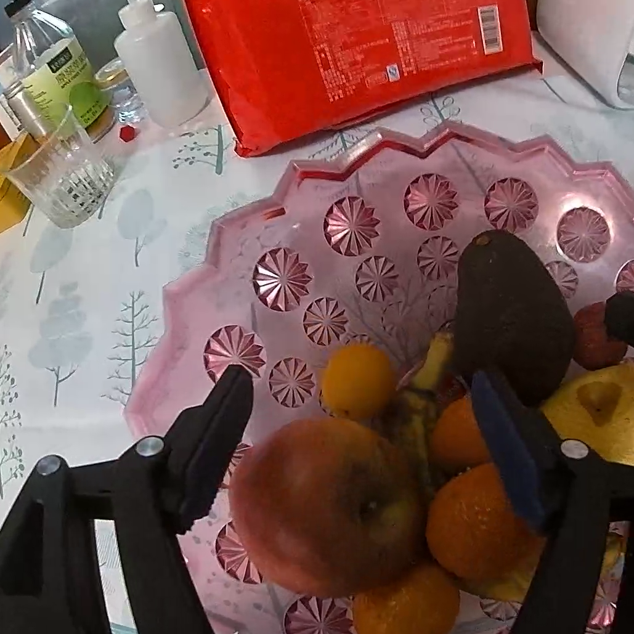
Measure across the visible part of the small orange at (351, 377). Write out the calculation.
Actual size ≈ 3.2 cm
Endpoints: (326, 363), (389, 400)
Size in pixels = sqrt((389 - 326)^2 + (400 - 363)^2) = 73 px
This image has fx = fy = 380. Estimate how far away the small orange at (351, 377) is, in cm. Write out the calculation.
Depth = focal length * actual size / size in pixels = 380 * 3.2 / 73 = 16.7 cm
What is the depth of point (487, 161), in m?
0.181
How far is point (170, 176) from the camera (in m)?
0.279
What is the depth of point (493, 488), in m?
0.096
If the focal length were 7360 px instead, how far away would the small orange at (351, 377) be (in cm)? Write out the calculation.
Depth = focal length * actual size / size in pixels = 7360 * 3.2 / 73 = 322.6 cm
